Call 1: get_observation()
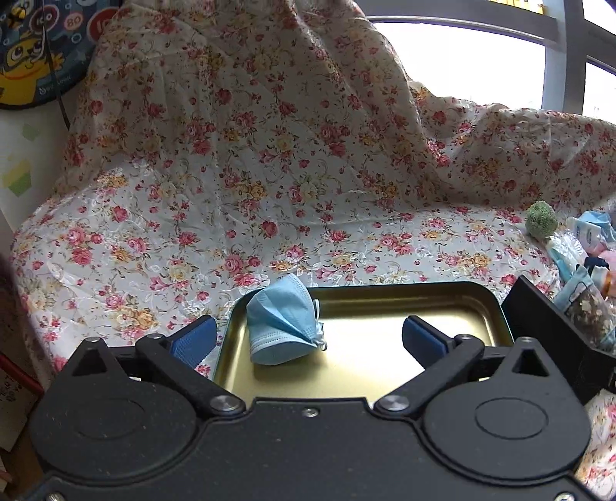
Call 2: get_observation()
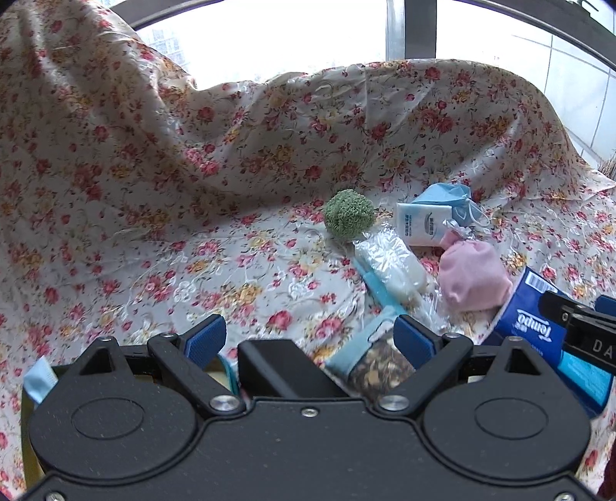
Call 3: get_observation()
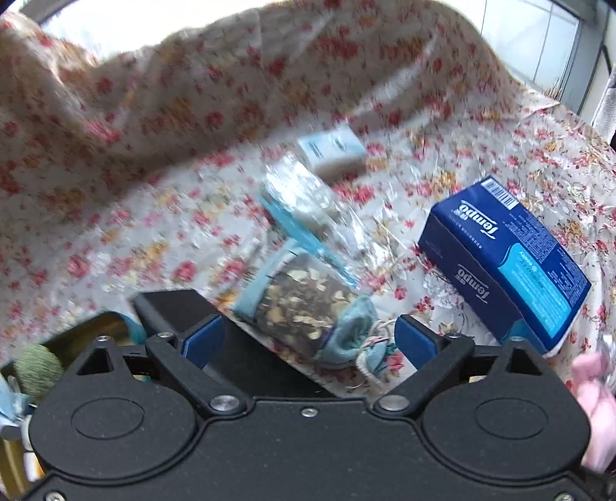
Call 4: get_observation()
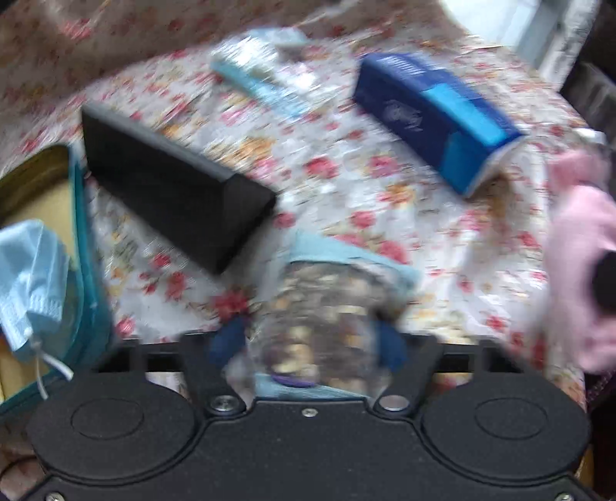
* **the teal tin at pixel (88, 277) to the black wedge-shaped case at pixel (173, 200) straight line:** 0.076 m.
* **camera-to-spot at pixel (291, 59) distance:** 0.307 m.
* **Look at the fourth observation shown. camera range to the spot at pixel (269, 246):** 0.189 m.
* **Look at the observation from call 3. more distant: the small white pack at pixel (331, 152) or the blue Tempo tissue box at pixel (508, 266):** The small white pack.
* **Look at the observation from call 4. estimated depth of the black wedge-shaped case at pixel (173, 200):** 0.144 m.
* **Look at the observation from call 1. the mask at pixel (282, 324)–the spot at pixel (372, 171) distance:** 0.312 m.
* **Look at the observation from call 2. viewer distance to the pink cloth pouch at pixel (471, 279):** 0.253 m.
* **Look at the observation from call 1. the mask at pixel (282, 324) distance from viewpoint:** 0.275 m.
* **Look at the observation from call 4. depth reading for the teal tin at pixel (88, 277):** 0.137 m.
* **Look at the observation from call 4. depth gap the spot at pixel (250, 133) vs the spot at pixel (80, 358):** 0.128 m.
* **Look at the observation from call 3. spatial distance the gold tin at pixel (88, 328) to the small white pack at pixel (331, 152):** 0.319 m.
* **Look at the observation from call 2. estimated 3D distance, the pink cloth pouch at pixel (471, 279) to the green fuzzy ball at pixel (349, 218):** 0.156 m.
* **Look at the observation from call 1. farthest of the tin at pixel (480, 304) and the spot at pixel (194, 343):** The tin at pixel (480, 304).
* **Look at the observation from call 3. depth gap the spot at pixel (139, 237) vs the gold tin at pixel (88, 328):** 0.094 m.
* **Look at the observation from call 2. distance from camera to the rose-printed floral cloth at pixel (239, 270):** 0.351 m.
